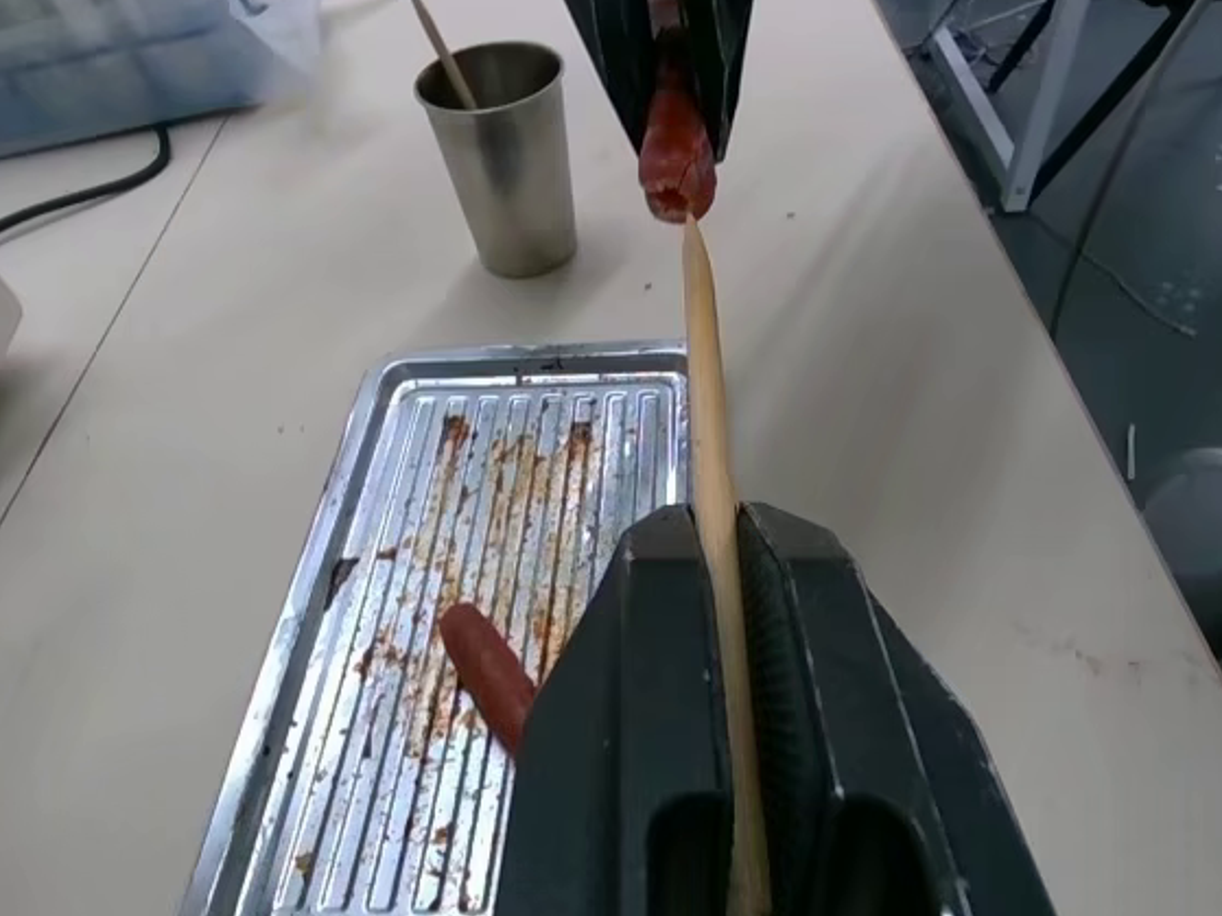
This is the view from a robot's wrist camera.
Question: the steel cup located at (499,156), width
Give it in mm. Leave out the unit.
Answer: 50

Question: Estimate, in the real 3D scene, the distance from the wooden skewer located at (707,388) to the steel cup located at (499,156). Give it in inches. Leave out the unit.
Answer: 10.3

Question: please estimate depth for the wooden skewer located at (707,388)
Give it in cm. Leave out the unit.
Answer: 12.0

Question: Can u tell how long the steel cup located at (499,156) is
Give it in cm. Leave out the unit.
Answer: 9.9

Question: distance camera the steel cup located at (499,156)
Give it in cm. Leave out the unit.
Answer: 34.3

